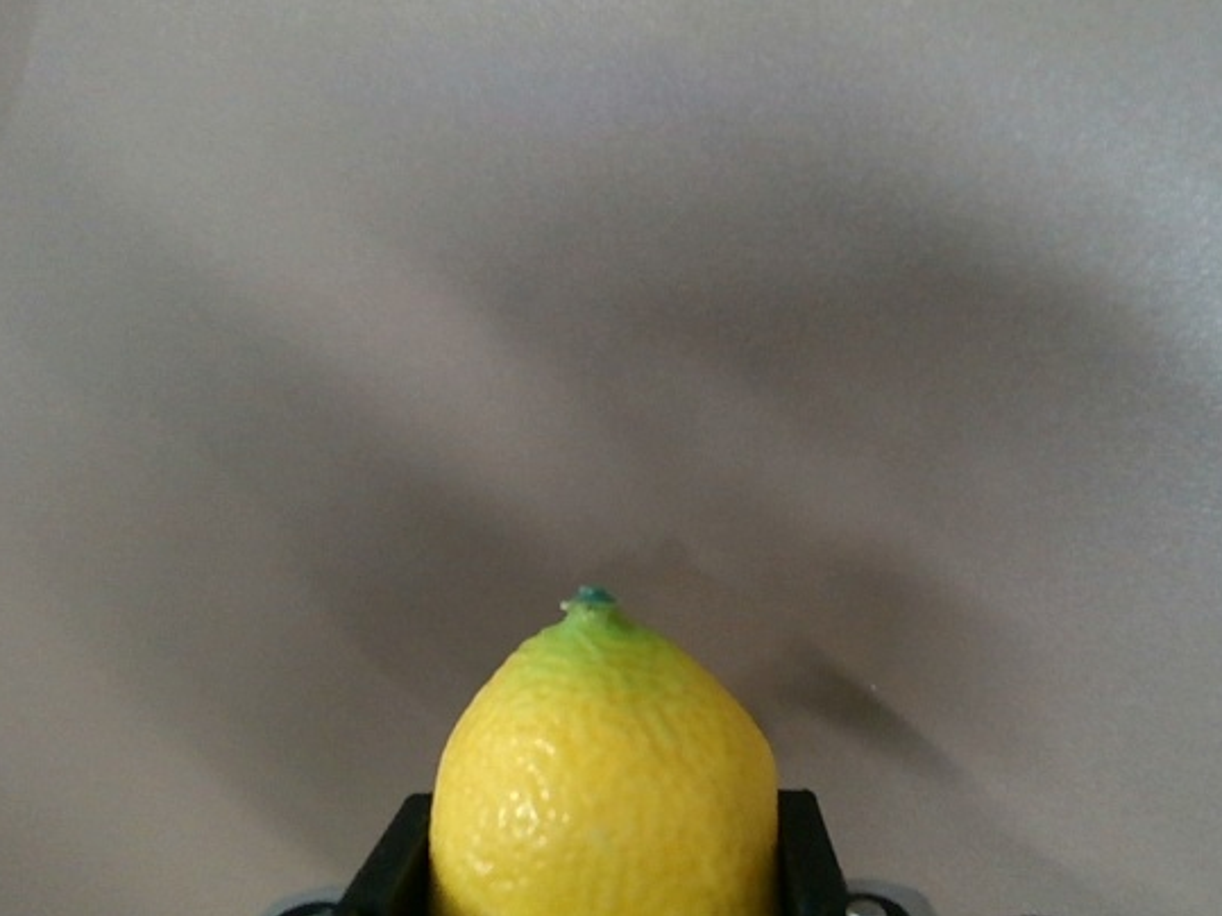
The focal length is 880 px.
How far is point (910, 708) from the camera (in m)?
0.174
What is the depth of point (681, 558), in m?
0.185
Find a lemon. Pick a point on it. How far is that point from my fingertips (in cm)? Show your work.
Where the fingertips would meet: at (612, 826), depth ≈ 16.4 cm
Lemon: at (606, 912), depth ≈ 11.5 cm
Ahead = object depth - fingertip depth = 11.5 - 16.4 = -4.9 cm
Right of the fingertips ≈ 0.2 cm
Down from the fingertips ≈ -0.7 cm
Distance = √(ahead² + right² + down²) = √((-4.9)² + 0.2² + (-0.7)²) = 5.0 cm
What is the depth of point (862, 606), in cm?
17.3
